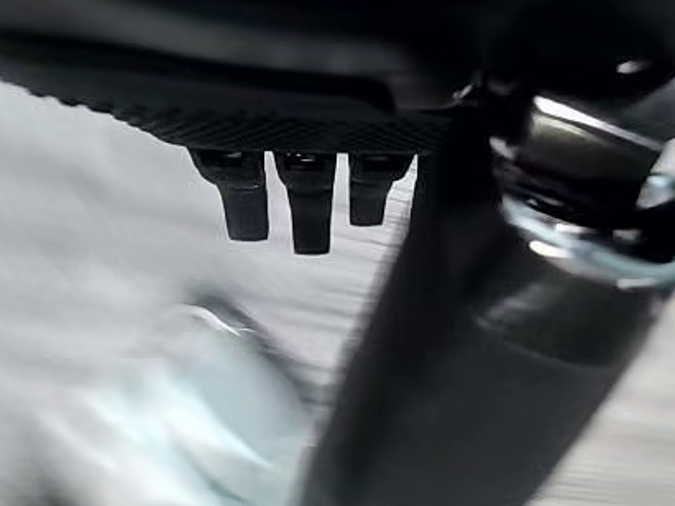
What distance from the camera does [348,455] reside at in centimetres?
10.7

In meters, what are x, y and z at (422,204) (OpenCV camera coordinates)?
(0.015, -0.008, 0.084)

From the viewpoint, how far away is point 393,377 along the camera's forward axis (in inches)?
3.65

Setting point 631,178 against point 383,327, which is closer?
point 631,178

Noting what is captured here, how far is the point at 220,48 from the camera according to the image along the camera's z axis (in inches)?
2.30

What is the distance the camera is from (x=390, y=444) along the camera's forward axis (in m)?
0.10

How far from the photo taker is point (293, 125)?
0.254 ft

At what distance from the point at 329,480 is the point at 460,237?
0.232 ft

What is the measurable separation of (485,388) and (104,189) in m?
0.57

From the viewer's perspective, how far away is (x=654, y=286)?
0.07m

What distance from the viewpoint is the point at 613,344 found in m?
0.07

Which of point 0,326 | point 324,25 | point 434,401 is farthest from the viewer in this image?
point 0,326

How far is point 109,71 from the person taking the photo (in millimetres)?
63

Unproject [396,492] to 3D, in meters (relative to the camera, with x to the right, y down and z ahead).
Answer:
(0.012, 0.049, 0.101)

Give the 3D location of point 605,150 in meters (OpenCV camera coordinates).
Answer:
(0.036, -0.014, 0.065)

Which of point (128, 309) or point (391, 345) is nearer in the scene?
point (391, 345)

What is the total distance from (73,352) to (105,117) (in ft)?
0.84

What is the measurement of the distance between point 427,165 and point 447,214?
0.42 inches

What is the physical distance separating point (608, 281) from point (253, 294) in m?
0.53

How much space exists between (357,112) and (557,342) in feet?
0.15

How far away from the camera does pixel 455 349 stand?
0.08m

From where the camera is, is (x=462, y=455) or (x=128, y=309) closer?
(x=462, y=455)

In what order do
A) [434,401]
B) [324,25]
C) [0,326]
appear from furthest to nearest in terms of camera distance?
[0,326] → [434,401] → [324,25]
